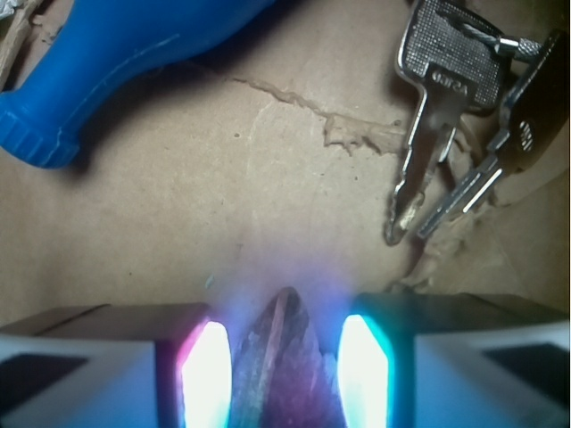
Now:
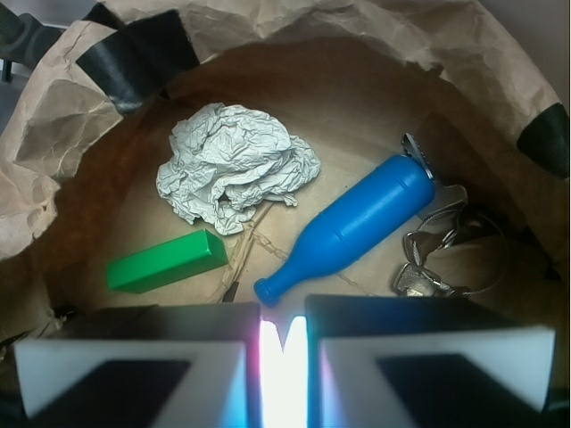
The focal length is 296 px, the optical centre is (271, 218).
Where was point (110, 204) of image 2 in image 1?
out of view
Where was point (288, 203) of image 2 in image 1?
out of view
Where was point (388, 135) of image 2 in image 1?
out of view
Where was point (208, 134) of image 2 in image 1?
out of view
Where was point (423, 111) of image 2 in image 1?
out of view
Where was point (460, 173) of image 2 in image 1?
out of view
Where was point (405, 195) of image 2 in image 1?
out of view
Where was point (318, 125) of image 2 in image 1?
out of view
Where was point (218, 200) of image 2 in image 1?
out of view
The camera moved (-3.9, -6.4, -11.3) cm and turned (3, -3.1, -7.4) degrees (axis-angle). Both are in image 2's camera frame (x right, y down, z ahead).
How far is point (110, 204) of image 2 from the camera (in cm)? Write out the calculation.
Match in image 1: out of view, so can't triangulate
Depth ~ 19.1 cm
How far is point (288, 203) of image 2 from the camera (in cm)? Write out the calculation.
Match in image 1: out of view, so can't triangulate
Depth ~ 17.8 cm
